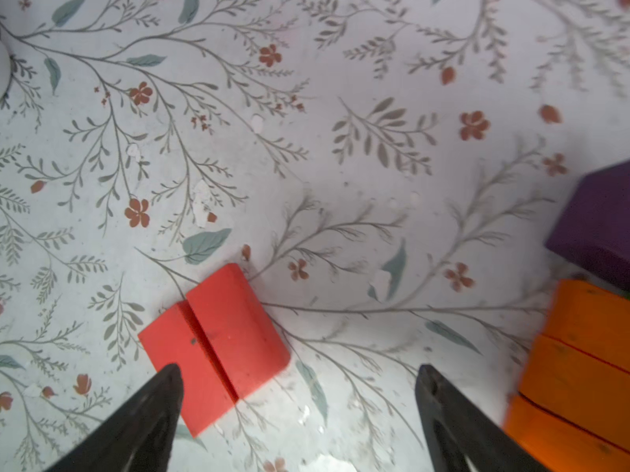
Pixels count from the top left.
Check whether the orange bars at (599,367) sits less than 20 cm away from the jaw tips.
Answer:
Yes.
